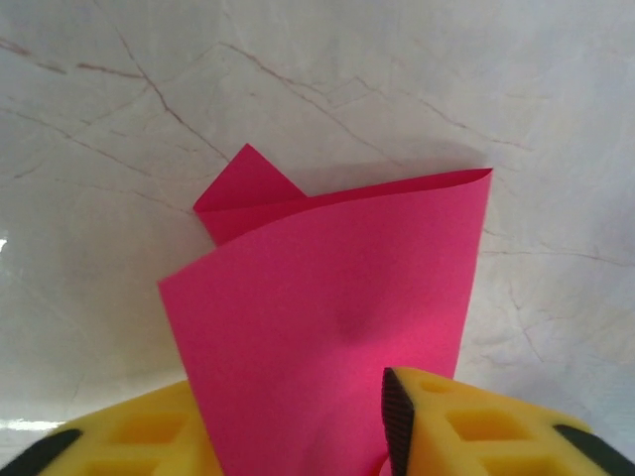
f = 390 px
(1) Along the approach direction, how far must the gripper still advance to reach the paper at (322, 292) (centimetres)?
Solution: 0.5 centimetres
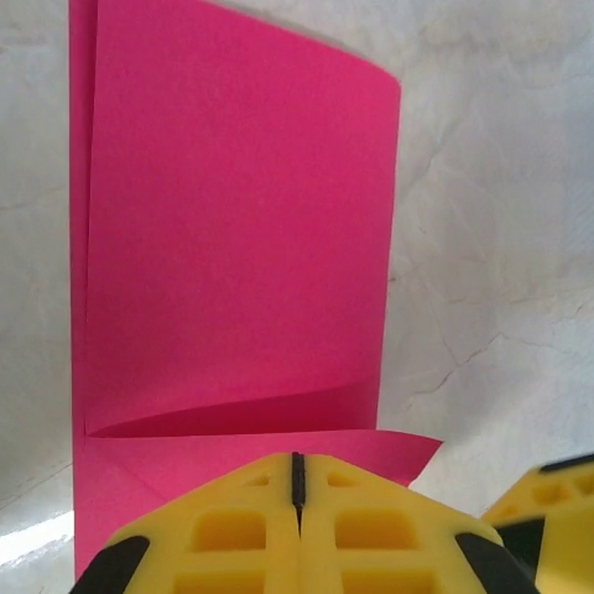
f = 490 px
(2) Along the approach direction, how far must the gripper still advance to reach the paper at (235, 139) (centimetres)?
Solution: 5.7 centimetres
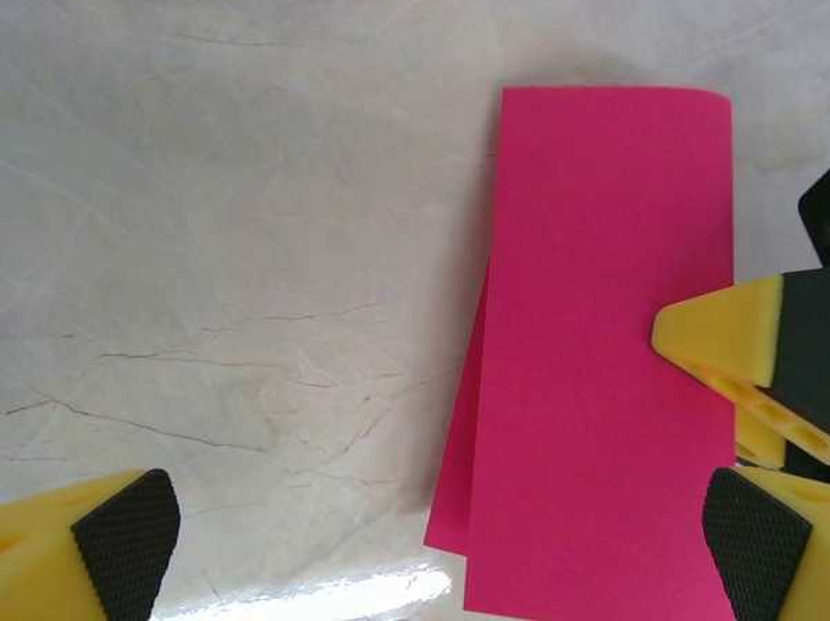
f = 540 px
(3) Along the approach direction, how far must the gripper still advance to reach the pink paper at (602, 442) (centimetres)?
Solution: 7.4 centimetres
